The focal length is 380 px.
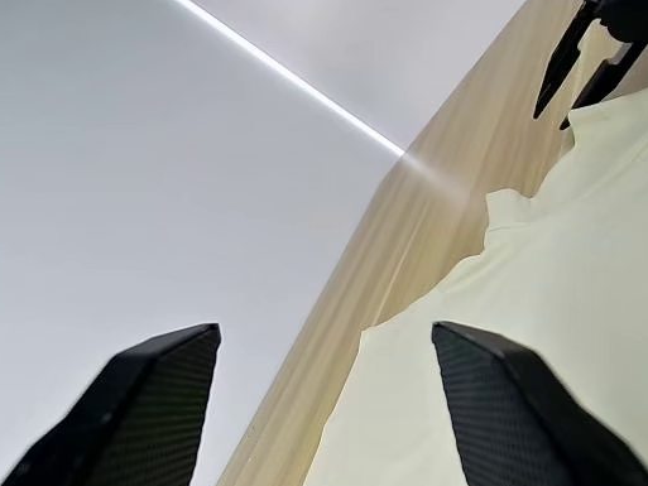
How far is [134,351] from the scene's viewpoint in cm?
6.9

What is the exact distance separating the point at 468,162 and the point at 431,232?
12.0 cm

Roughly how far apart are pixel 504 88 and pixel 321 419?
53.4cm

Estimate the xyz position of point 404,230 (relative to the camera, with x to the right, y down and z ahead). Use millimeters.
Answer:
(127, -19, 611)

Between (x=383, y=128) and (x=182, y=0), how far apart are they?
0.558m

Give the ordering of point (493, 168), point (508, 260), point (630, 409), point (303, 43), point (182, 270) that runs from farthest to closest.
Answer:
point (303, 43)
point (182, 270)
point (493, 168)
point (508, 260)
point (630, 409)

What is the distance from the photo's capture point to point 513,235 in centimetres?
32.7

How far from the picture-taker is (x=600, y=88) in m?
0.319

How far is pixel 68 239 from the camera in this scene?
2.020 feet

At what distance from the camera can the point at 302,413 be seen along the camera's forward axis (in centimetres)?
49.7

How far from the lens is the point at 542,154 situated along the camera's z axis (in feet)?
1.240

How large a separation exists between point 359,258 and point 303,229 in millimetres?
154

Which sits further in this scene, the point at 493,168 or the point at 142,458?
the point at 493,168

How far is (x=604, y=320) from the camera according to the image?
0.206m

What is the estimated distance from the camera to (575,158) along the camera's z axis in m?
0.315

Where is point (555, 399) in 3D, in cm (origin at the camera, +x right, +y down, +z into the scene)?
(3.7, 2.5, 5.9)

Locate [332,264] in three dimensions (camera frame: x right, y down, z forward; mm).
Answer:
(19, 47, 810)

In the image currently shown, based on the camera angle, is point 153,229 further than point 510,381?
Yes

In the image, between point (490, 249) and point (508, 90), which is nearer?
point (490, 249)

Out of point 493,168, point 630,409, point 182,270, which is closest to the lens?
point 630,409

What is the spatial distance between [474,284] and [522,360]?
287 mm

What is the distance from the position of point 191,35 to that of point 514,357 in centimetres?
104.3

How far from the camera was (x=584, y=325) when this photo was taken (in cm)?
21.4
